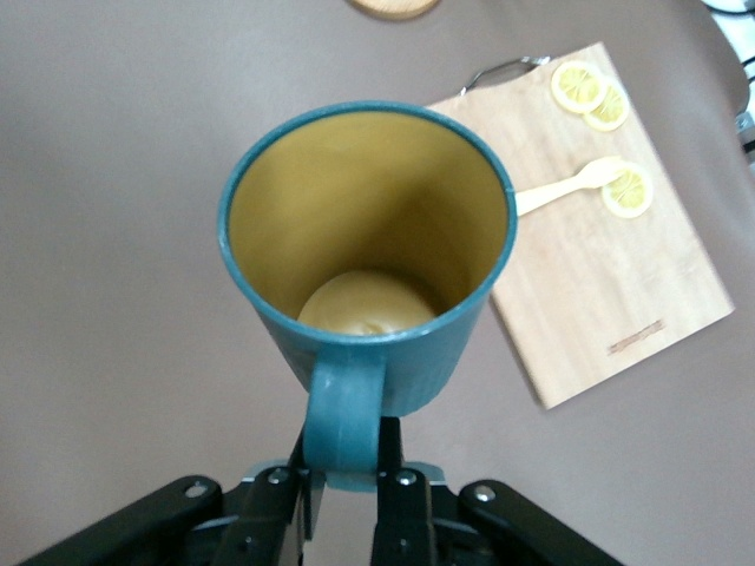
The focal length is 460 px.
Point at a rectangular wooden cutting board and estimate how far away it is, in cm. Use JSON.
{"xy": [598, 289], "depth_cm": 47.1}
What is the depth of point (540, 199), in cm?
46.7
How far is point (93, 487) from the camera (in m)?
0.399
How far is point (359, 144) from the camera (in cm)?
15.2
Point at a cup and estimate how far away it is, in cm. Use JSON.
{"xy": [368, 215], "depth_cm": 18.3}
